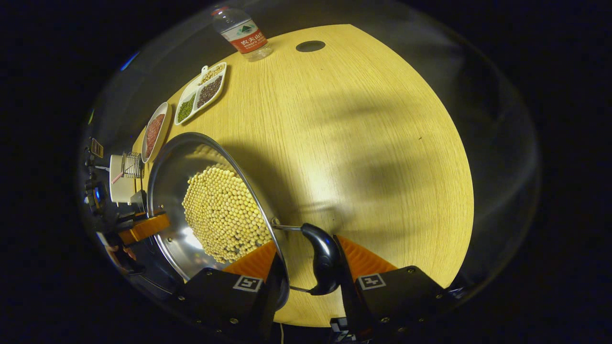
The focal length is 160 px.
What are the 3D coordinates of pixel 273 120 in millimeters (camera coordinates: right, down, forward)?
(-42, -80, 182)

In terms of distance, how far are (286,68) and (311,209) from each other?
0.799 ft

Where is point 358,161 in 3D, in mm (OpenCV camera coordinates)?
(53, -16, 150)

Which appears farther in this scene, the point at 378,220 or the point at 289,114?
the point at 289,114

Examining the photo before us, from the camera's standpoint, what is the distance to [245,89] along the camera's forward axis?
0.20m

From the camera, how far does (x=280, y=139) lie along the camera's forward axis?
0.579 feet

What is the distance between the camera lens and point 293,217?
0.537ft

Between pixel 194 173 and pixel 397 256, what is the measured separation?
30.8cm

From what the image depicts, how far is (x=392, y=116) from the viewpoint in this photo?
0.469 feet

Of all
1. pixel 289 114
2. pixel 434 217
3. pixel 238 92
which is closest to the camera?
pixel 434 217

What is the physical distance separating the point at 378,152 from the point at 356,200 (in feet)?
0.20

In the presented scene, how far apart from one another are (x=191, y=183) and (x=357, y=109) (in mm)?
274

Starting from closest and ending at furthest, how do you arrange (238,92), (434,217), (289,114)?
1. (434,217)
2. (289,114)
3. (238,92)

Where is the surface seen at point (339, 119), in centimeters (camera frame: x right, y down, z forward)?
(3.7, -7.2, 16.0)

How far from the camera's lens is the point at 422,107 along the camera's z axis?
132 mm

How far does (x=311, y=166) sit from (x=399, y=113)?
0.13m

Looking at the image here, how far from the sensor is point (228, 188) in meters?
0.19

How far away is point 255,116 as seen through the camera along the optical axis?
0.627ft

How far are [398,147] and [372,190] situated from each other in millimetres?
60

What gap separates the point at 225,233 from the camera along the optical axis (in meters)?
0.19

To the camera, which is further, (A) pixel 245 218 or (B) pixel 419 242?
(A) pixel 245 218

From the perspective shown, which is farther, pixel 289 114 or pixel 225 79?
pixel 225 79

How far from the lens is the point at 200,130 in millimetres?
225
